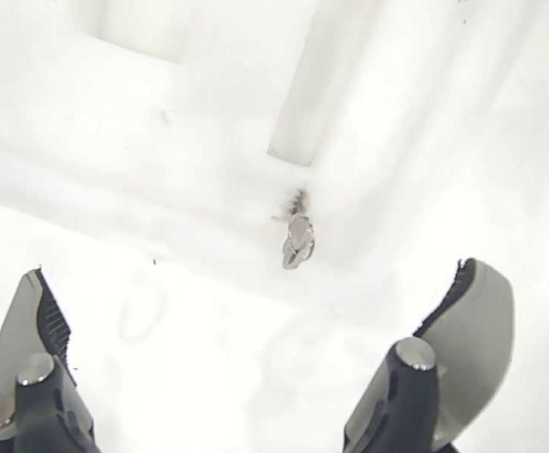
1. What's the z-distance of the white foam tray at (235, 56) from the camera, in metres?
0.162 m
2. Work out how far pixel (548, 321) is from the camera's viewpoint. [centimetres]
23.1 cm
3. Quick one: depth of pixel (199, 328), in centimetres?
23.5 cm
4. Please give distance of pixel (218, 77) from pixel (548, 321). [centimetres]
24.7 cm
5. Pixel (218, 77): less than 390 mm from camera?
yes
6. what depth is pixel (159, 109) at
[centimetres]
16.7 cm
